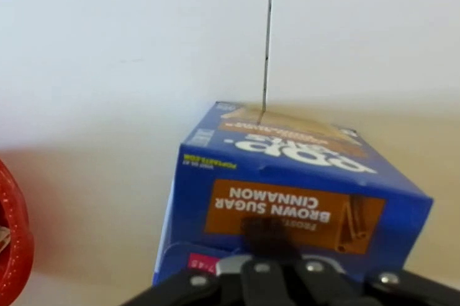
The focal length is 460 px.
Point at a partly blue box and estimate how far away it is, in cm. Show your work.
Pixel: (270, 164)
Edges: (172, 188), (415, 239)
Apparent size = √((415 − 172)² + (239 − 188)²) = 248 px
True size ≈ 8.5 cm
Distance = focal length × true size / apparent size = 460 × 8.5 / 248 = 15.8 cm
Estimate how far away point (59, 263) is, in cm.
34.8
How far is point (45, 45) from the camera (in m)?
0.301
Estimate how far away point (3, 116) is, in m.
0.321
